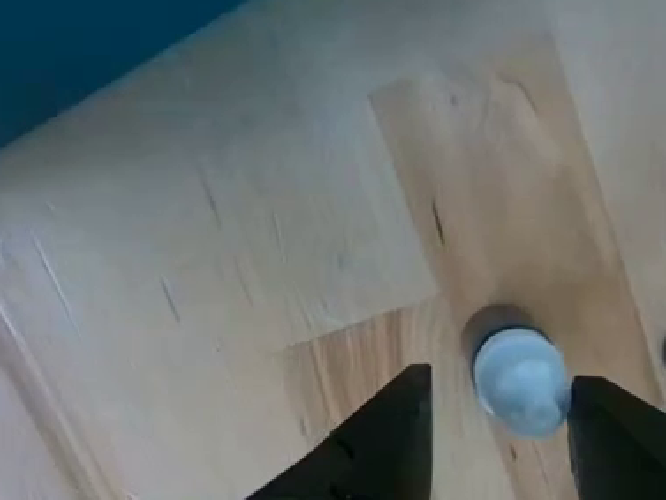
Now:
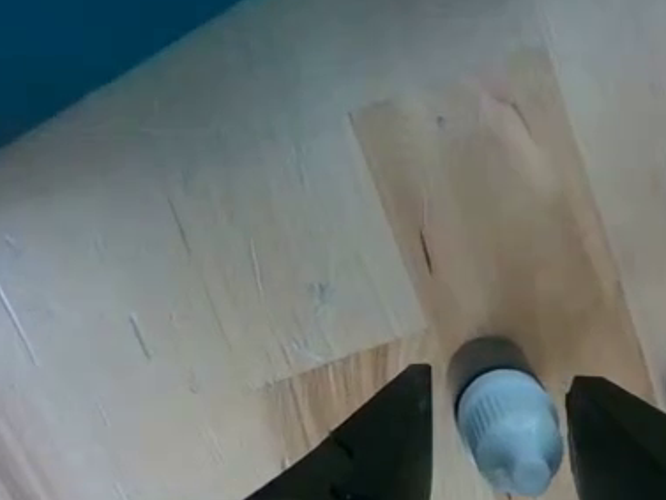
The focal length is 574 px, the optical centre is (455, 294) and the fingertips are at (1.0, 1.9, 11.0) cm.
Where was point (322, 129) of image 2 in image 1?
[341, 110]
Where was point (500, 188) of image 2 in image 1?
[509, 165]
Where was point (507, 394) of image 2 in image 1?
[518, 349]
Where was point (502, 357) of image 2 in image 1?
[513, 321]
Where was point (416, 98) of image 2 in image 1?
[431, 79]
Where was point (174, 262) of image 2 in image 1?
[202, 234]
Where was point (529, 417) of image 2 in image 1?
[540, 366]
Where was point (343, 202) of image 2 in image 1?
[361, 177]
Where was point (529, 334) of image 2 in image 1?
[536, 302]
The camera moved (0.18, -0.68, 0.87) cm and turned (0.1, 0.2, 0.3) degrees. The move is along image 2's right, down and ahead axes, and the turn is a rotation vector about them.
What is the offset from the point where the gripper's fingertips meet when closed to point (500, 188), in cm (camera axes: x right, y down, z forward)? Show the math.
Same point in image 1: (509, 165)
Lens distortion: small
Without the rotation = (509, 165) rotated by (-0.1, -0.2, -0.3) degrees = (506, 166)
Disparity in y = 166 − 188 = -22 px
Pixels from centre = 166 − 294 = -128 px
Depth = (focal length × move down − pixels from centre × move ahead) ÷ disparity = (574 × (-0.68) − (-128) × 0.87) ÷ (-22) = (-390.32 − (-111.36)) ÷ (-22) = -278.96 ÷ (-22) = 12.7 cm
Right of the camera = (x − centre x) × depth ÷ focal length = (500 − 455) × 12.7 ÷ 574 = 1.0 cm
Down from the camera = (y − centre y) × depth ÷ focal length = (188 − 294) × 12.7 ÷ 574 = -2.3 cm
Offset = (right, down, depth) − fingertips = (1.0, -2.3, 12.7) − (1.0, 1.9, 11.0) = (0.0, -4.2, 1.7) cm
Between the fingers? no
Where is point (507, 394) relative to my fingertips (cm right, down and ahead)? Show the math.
Same point in image 1: (518, 349)
Lens distortion: small
Without the rotation = (518, 349) rotated by (-0.1, -0.2, -0.3) degrees = (516, 350)
Disparity in y = 350 − 394 = -44 px
Pixels from centre = 350 − 294 = 56 px
Depth = (focal length × move down − pixels from centre × move ahead) ÷ disparity = (574 × (-0.68) − 56 × 0.87) ÷ (-44) = (-390.32 − 48.72) ÷ (-44) = -439.04 ÷ (-44) = 10.0 cm
Right of the camera = (x − centre x) × depth ÷ focal length = (507 − 455) × 10.0 ÷ 574 = 0.9 cm
Down from the camera = (y − centre y) × depth ÷ focal length = (394 − 294) × 10.0 ÷ 574 = 1.7 cm
Offset = (right, down, depth) − fingertips = (0.9, 1.7, 10.0) − (1.0, 1.9, 11.0) = (-0.1, -0.2, -1.0) cm
Between the fingers? yes
